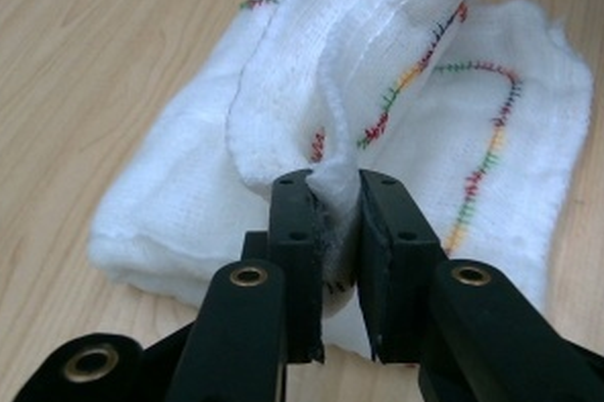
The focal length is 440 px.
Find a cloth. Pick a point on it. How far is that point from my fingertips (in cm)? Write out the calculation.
Where the fingertips would meet: at (323, 201), depth ≈ 10.8 cm
Cloth: at (405, 82), depth ≈ 11.9 cm
Forward = object depth - fingertip depth = 11.9 - 10.8 = 1.1 cm
Right of the fingertips ≈ 2.2 cm
Down from the fingertips ≈ -3.3 cm
Distance = √(forward² + right² + down²) = √(1.1² + 2.2² + (-3.3)²) = 4.1 cm
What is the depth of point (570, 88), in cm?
16.1
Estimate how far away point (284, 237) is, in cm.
7.7
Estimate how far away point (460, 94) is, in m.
0.166
